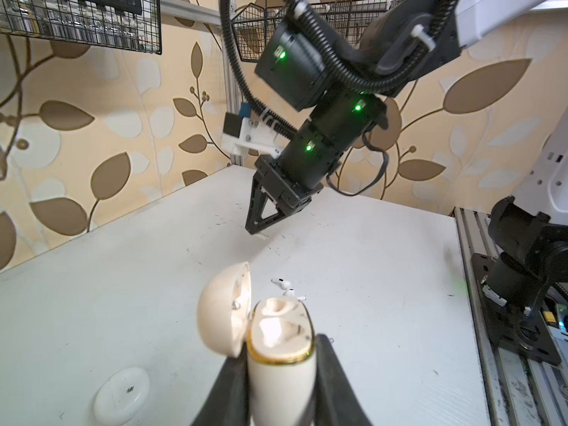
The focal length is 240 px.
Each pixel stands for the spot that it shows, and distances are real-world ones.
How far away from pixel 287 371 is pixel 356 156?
0.703m

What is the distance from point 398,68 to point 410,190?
1.717 ft

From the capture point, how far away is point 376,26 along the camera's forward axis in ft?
0.731

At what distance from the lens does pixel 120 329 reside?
318mm

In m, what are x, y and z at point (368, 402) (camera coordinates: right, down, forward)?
(0.090, 0.190, 0.255)

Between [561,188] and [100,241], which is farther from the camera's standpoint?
[100,241]

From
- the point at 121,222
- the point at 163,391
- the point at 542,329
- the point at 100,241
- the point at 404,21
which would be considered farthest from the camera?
the point at 121,222

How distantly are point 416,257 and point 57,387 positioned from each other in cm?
54.7

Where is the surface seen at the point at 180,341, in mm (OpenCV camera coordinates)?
(-134, 155, 306)

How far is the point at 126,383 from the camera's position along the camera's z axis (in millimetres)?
261

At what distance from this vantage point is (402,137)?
2.064 feet

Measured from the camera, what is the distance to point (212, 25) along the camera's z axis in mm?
683

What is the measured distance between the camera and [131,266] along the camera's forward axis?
1.375ft

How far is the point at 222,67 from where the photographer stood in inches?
29.68

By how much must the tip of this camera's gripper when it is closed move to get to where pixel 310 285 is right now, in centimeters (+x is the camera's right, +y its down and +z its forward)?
(4.4, 6.1, 29.4)

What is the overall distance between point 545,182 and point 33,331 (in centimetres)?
68.0

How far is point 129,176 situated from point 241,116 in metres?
0.423

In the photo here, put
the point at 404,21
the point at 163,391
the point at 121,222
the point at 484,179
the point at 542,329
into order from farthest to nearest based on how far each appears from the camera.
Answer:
the point at 484,179 → the point at 121,222 → the point at 542,329 → the point at 163,391 → the point at 404,21

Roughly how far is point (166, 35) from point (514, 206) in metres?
0.767

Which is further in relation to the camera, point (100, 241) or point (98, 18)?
point (100, 241)

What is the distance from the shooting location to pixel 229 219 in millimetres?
551

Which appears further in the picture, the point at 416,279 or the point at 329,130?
the point at 416,279

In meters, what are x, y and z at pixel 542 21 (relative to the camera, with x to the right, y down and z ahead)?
(0.480, -0.332, 0.442)

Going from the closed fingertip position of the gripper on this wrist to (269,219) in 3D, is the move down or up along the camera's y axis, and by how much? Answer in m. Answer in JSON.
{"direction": "up", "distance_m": 0.042}

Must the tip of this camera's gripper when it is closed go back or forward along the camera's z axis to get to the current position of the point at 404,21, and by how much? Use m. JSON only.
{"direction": "forward", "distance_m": 0.108}

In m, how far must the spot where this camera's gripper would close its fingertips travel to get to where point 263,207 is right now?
0.224

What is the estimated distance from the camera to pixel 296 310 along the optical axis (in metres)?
0.082
